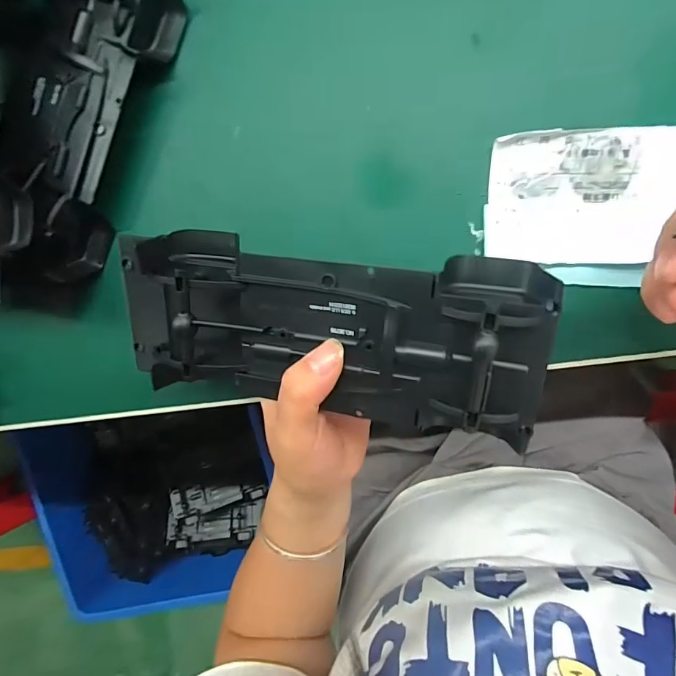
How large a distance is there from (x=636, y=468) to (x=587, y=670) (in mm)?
228

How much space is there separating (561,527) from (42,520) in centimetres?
90.6

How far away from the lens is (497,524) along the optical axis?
0.32m

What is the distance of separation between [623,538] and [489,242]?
252 mm

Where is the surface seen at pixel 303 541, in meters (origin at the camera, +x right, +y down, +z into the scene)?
(-0.021, 0.121, 0.249)

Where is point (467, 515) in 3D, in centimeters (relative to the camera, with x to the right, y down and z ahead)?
(10.1, 13.9, 32.7)

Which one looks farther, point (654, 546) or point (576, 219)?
point (654, 546)

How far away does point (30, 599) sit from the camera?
1525mm

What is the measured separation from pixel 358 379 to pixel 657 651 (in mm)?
182

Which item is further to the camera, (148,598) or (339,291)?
(148,598)

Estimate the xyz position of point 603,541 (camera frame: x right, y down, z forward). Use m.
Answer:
(0.189, 0.145, 0.298)

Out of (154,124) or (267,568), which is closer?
(154,124)

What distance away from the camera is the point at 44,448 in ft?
2.56

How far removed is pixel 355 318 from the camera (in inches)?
6.83

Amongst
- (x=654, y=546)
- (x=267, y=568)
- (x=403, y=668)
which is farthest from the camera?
(x=654, y=546)

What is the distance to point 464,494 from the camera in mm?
340

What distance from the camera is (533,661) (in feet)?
0.66

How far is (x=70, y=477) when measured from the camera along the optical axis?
815 mm

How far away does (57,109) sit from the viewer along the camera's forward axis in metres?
0.23

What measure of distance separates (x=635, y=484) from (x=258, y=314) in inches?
14.46

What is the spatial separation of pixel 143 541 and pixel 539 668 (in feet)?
2.83

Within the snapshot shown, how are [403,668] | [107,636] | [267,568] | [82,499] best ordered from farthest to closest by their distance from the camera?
[107,636]
[82,499]
[267,568]
[403,668]

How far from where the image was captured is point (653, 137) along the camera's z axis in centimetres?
21.0
